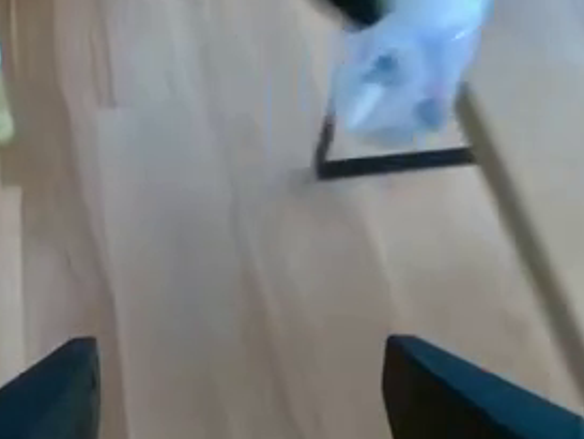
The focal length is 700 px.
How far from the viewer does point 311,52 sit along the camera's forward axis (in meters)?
0.432

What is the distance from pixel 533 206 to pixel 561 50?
6.5 centimetres

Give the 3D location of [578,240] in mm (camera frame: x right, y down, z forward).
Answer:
(75, 6, 198)

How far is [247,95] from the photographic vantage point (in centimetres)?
40.5

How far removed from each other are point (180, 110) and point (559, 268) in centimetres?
25.1

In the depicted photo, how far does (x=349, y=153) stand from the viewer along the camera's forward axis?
0.392 m

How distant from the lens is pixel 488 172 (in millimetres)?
215

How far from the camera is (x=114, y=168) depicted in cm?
36.3

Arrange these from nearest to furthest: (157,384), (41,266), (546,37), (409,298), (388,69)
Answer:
(388,69) < (546,37) < (157,384) < (41,266) < (409,298)

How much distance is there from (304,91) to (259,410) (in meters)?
0.193

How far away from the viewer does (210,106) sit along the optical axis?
39.7cm

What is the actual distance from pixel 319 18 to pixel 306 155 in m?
0.111

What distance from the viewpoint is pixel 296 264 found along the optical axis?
34.8 centimetres

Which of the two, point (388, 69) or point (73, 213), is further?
point (73, 213)

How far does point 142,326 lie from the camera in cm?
31.6

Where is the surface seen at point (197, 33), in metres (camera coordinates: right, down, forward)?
(-0.059, -0.114, 0.428)

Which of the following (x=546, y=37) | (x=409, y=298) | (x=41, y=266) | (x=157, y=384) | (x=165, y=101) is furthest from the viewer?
(x=165, y=101)

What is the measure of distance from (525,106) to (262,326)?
0.517 feet

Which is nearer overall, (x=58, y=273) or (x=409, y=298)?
(x=58, y=273)

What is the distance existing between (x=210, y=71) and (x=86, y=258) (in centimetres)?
14.3

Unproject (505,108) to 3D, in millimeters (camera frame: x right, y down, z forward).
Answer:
(63, -33, 222)

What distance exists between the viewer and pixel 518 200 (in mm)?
204

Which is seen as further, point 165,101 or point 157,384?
point 165,101
